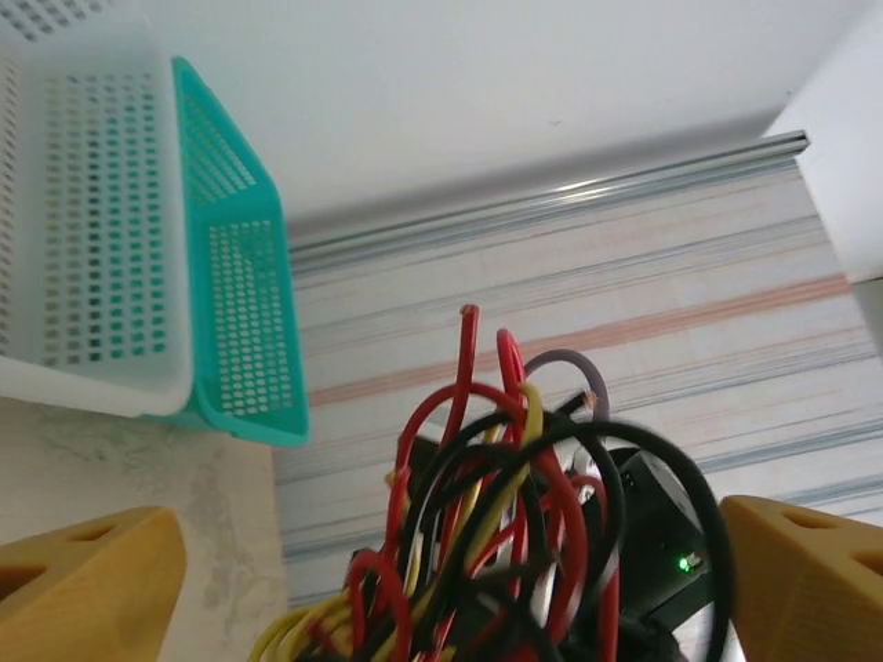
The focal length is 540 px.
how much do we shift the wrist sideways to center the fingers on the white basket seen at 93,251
left 0.260 meters
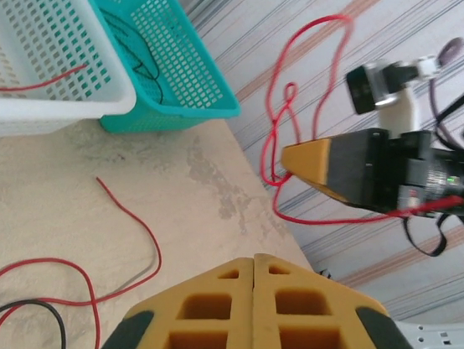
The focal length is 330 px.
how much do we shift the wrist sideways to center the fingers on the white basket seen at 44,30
left 0.243 meters
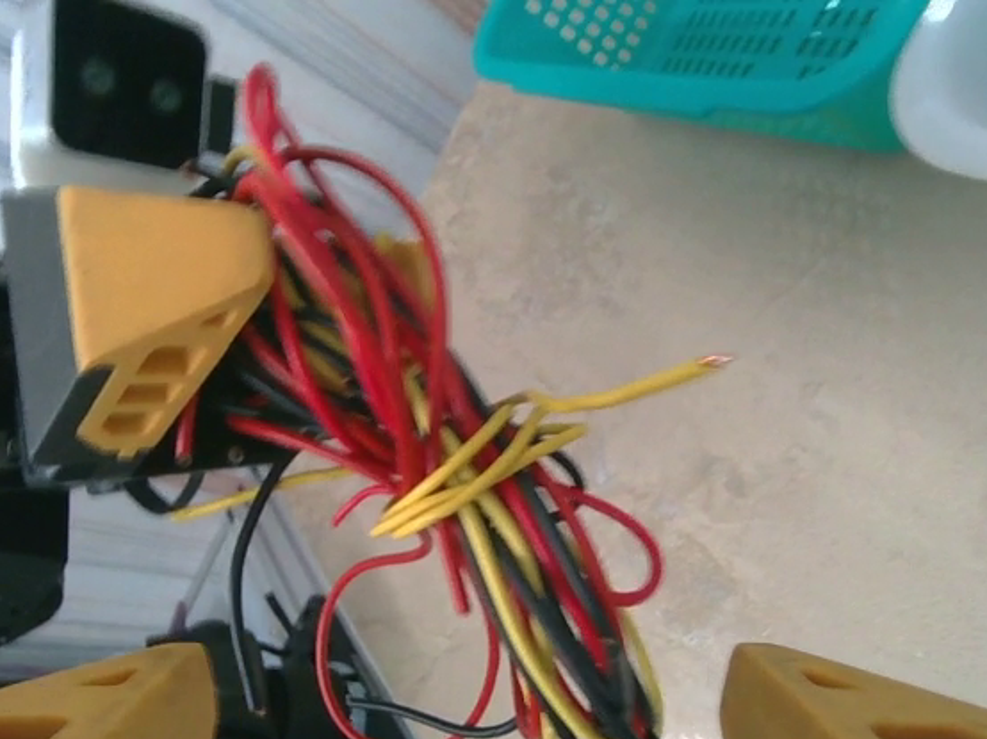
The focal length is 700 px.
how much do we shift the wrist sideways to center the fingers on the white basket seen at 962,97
right 0.149 meters
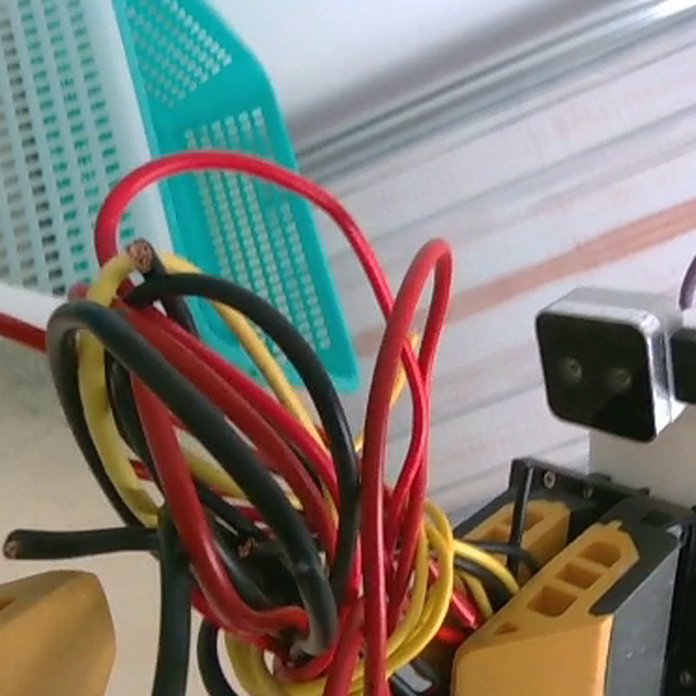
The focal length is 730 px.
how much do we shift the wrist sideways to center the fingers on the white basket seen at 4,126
left 0.264 meters
